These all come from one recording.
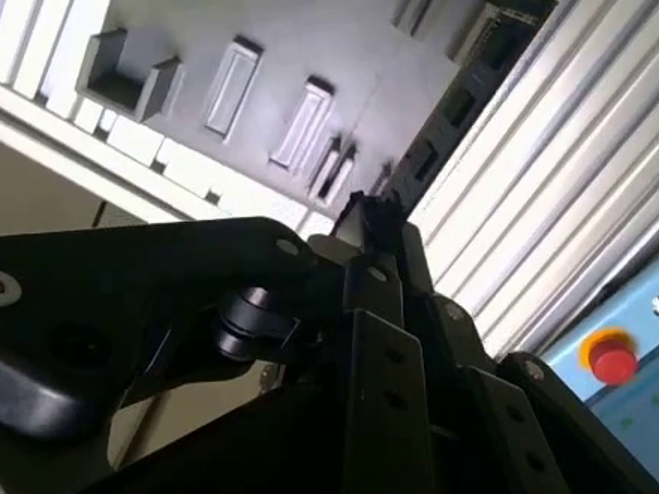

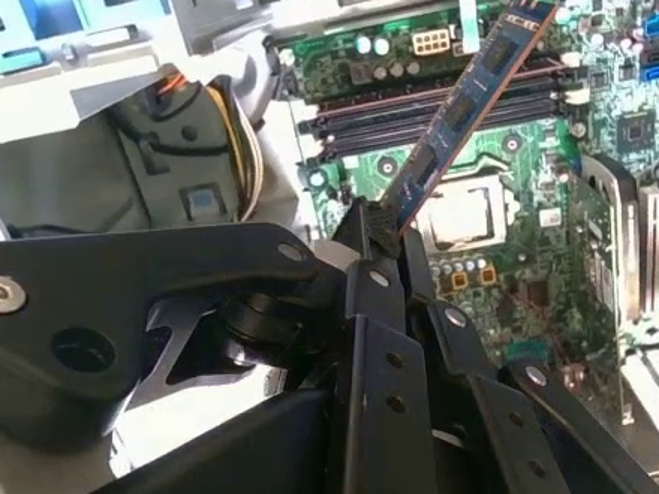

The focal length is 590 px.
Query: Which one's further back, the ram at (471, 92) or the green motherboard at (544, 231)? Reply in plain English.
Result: The green motherboard lies farther out.
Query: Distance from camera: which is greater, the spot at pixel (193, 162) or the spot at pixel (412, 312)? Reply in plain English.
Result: Looks like the spot at pixel (193, 162).
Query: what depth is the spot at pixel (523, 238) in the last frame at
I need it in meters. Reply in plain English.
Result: Estimated at 0.372 metres.
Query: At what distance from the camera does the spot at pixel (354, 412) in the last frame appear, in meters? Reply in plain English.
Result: Estimated at 0.076 metres.
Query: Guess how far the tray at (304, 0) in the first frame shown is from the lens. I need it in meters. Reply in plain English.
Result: Roughly 0.336 metres from the viewpoint.
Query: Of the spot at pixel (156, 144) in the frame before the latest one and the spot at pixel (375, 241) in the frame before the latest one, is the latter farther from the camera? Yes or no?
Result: no
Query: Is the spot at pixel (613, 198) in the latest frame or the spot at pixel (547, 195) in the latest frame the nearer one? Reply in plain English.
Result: The spot at pixel (613, 198) in the latest frame is nearer.
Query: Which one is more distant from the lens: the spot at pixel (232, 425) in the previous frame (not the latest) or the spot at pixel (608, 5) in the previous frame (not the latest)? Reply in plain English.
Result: The spot at pixel (608, 5) in the previous frame (not the latest) is further away.
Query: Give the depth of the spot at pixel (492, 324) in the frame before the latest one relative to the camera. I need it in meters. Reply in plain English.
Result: 0.423 metres, roughly.
